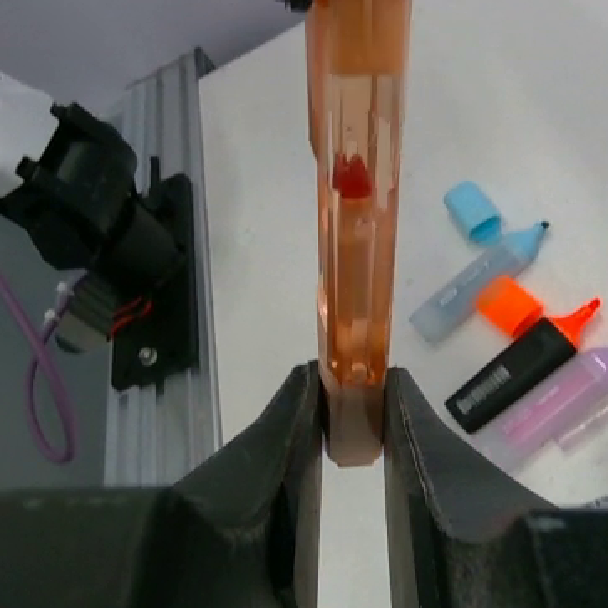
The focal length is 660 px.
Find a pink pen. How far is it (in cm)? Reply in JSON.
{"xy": [577, 394], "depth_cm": 32.9}
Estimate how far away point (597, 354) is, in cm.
33.8
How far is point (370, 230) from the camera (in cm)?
10.3
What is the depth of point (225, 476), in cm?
8.1
